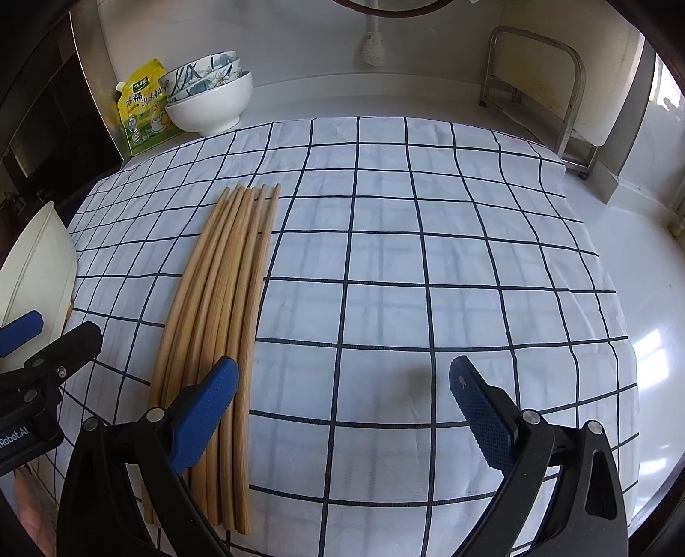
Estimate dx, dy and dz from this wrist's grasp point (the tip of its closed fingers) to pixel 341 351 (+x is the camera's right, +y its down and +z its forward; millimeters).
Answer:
(-2, -7, 0)

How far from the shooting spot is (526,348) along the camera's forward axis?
119 mm

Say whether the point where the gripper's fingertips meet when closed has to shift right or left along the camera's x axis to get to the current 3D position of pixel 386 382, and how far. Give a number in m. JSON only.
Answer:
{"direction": "right", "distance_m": 0.019}

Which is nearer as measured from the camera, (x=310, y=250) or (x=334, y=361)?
(x=334, y=361)

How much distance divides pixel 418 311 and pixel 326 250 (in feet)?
0.223

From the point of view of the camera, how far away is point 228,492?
8.9 cm

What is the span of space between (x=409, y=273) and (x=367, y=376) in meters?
0.065

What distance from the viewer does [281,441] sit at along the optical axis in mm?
107

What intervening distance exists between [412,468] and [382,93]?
469mm

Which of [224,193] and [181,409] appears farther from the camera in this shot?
[224,193]

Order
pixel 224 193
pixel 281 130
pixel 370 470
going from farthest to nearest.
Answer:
1. pixel 281 130
2. pixel 224 193
3. pixel 370 470

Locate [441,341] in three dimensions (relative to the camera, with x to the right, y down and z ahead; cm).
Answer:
(5.0, 2.5, 12.8)

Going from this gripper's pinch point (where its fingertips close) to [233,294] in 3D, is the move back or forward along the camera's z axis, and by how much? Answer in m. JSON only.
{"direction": "forward", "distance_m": 0.020}

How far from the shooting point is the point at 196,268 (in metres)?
0.156

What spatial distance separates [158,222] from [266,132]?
146 mm

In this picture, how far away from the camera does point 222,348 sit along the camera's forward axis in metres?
0.128

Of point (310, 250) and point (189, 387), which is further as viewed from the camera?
point (310, 250)

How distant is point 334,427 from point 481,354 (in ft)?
0.270

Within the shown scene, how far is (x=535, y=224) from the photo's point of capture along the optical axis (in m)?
0.166

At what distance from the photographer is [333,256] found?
6.30 inches

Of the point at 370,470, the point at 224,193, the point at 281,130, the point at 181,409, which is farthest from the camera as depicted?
the point at 281,130

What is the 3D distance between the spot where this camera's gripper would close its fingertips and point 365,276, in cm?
5.2

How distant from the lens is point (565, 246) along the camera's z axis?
153 mm

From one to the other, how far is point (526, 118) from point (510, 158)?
189 millimetres

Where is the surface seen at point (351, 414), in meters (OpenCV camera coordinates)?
(0.003, 0.056, 0.113)

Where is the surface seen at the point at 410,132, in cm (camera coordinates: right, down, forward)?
(6.3, -15.4, 21.4)

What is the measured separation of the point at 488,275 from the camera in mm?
145
